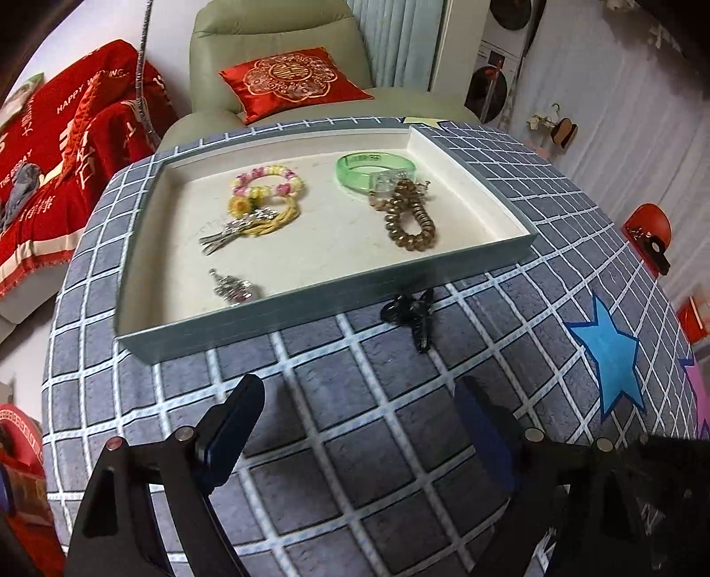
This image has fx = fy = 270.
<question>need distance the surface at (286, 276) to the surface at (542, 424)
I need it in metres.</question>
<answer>Close to 0.189 metres.</answer>
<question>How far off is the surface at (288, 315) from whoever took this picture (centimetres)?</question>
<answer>The surface at (288, 315) sits about 14.1 centimetres away.</answer>
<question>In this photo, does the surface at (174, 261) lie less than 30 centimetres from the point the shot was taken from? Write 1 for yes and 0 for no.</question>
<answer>1</answer>
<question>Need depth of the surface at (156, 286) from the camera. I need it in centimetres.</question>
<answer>15.5 centimetres or so.</answer>
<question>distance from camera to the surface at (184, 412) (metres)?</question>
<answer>0.117 metres or so.</answer>
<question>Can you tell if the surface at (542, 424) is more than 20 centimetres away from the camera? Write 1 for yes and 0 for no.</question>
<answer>0</answer>
